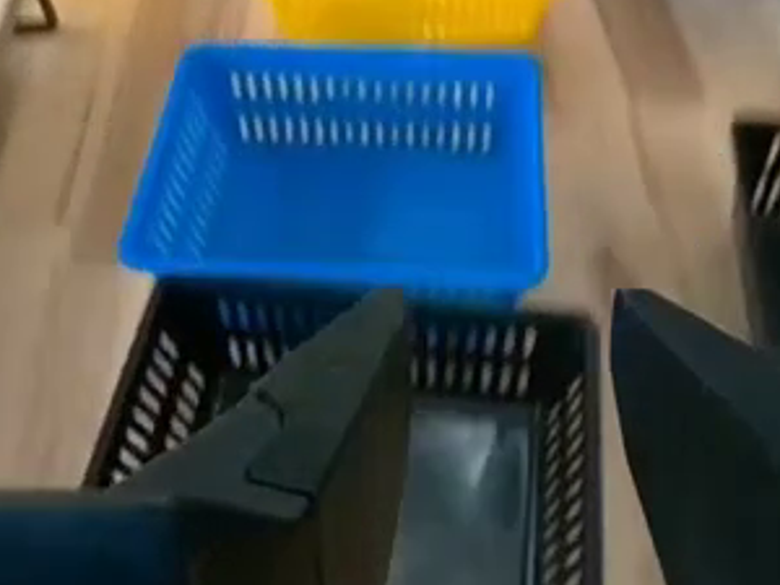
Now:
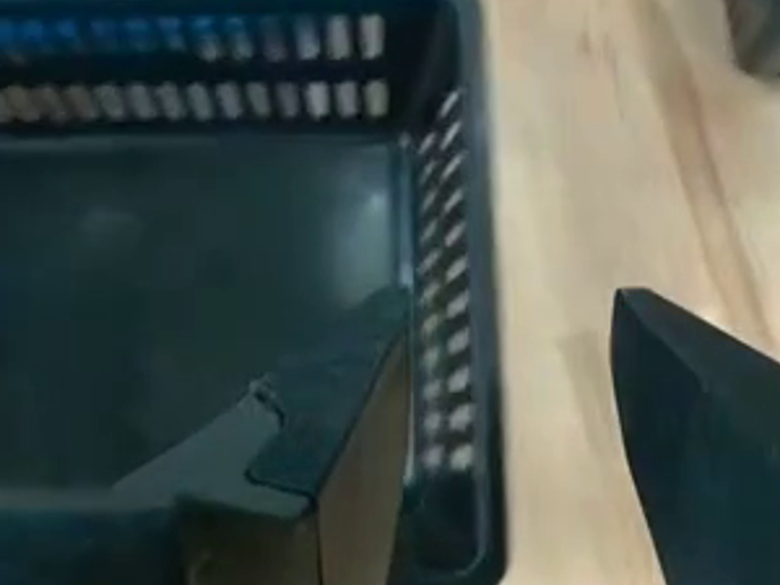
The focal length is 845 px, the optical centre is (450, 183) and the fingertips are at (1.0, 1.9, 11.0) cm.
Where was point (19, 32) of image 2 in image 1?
[321, 318]
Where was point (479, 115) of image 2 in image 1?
[594, 393]
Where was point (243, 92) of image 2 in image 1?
[441, 368]
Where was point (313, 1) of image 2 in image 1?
[495, 319]
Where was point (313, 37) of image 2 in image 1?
[494, 338]
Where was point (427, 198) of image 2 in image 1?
[553, 447]
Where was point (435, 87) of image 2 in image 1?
[563, 376]
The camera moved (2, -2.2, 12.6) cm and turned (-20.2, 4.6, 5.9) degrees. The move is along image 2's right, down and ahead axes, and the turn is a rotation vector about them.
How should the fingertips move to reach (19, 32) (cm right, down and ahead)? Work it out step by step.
Same point in image 1: (321, 318)
Lens distortion: small
Without the rotation = (321, 318) rotated by (20.2, -4.6, -5.9) degrees = (249, 34)
Disparity in x = 249 - 19 = 230 px
Pixels from centre = 249 - 450 = -201 px
Depth = (focal length × move right - pixels from centre × move ahead) / disparity = (845 × 2 - (-201) × 12.6) / 230 = (1690 - (-2532.6)) / 230 = 4222.6 / 230 = 18.4 cm
Right of the camera = (x - centre x) × depth / focal length = (19 - 450) × 18.4 / 845 = -9.4 cm
Down from the camera = (y - centre y) × depth / focal length = (32 - 183) × 18.4 / 845 = -3.3 cm
Offset = (right, down, depth) - fingertips = (-9.4, -3.3, 18.4) - (1.0, 1.9, 11.0) = (-10.4, -5.2, 7.4) cm
Would the fingertips close on that exact spot? no
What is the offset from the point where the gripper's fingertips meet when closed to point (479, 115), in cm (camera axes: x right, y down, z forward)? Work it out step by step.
Same point in image 1: (594, 393)
Lens distortion: small
Without the rotation = (594, 393) rotated by (20.2, -4.6, -5.9) degrees = (527, 78)
Disparity in x = 527 - 479 = 48 px
Pixels from centre = 527 - 450 = 77 px
Depth = (focal length × move right - pixels from centre × move ahead) / disparity = (845 × 2 - 77 × 12.6) / 48 = (1690 - 970.2) / 48 = 719.8 / 48 = 15.0 cm
Right of the camera = (x - centre x) × depth / focal length = (479 - 450) × 15.0 / 845 = 0.5 cm
Down from the camera = (y - centre y) × depth / focal length = (115 - 183) × 15.0 / 845 = -1.2 cm
Offset = (right, down, depth) - fingertips = (0.5, -1.2, 15.0) - (1.0, 1.9, 11.0) = (-0.5, -3.1, 4.0) cm
Would the fingertips close on that exact spot? no
